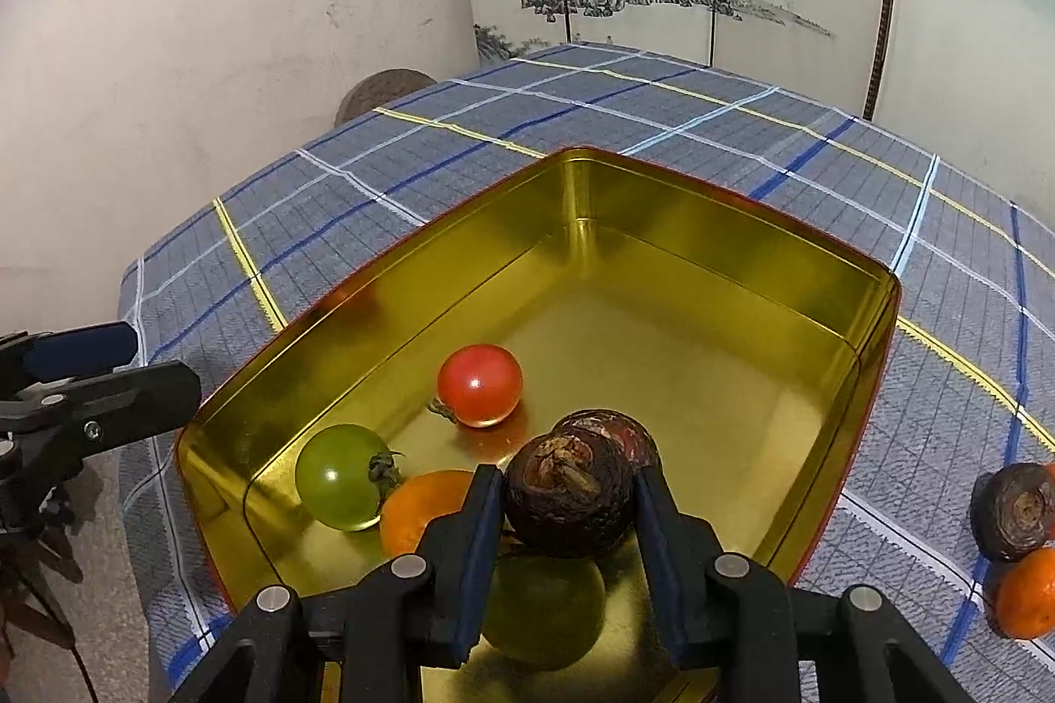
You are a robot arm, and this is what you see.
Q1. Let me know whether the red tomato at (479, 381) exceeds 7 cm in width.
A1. nope

